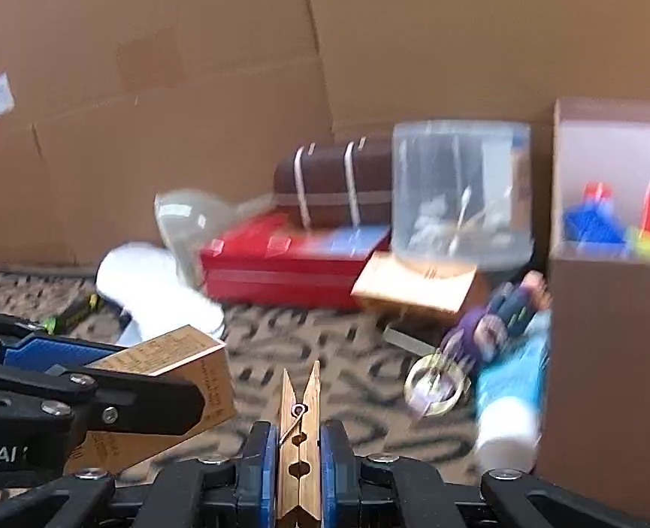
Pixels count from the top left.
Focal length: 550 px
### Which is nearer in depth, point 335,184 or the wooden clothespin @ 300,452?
The closer one is the wooden clothespin @ 300,452.

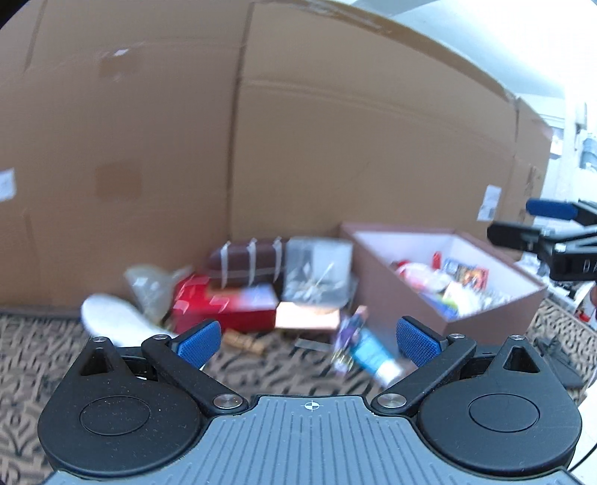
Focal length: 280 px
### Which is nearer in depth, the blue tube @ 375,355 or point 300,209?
The closer one is the blue tube @ 375,355.

